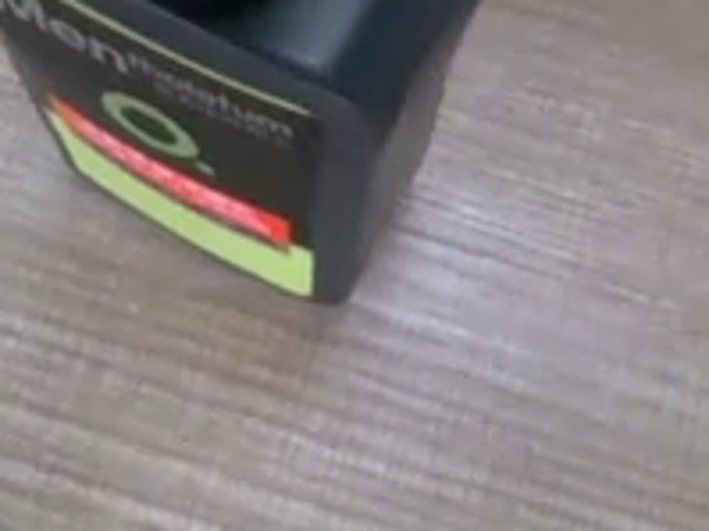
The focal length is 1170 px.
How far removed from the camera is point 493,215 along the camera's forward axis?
0.736ft

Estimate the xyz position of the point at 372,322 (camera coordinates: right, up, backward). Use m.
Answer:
(0.003, -0.010, -0.217)

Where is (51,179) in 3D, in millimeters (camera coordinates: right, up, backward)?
(-58, 17, -220)

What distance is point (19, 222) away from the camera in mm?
217

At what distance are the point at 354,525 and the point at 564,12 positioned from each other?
0.111 m

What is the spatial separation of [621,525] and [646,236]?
0.054 m

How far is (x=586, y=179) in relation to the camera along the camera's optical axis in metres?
0.228

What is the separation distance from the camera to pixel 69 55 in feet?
0.489

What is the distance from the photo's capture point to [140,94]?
0.487ft

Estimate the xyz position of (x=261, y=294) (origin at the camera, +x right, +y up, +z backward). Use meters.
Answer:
(-0.017, -0.005, -0.217)

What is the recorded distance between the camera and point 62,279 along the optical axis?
215mm

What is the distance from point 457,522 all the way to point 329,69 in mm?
109

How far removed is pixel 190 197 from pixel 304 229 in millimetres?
23

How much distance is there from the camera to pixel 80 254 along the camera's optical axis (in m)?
0.217

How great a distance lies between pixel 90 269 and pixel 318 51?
10.4 centimetres

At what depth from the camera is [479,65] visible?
23.2cm

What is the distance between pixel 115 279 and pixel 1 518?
0.151 ft

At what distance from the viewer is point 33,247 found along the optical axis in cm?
21.6
